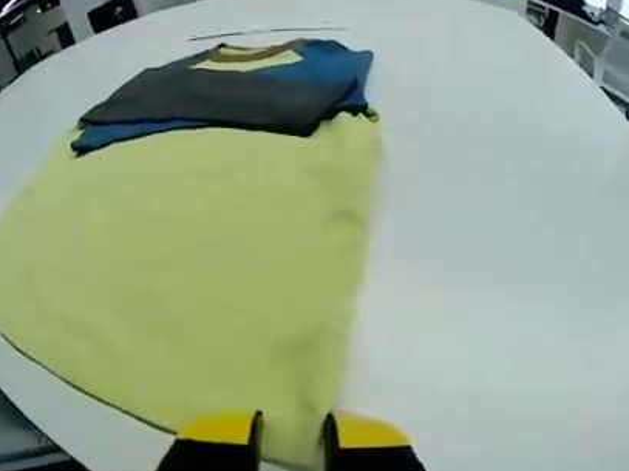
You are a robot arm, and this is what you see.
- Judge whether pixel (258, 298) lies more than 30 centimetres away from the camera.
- Nope.
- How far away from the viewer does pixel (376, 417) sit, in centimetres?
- 11.4 centimetres.
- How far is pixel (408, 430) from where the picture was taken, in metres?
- 0.109 metres.
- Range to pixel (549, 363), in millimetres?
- 117 millimetres.
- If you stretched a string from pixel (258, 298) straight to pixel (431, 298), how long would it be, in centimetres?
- 8.3 centimetres.
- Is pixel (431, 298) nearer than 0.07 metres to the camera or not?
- Nope.
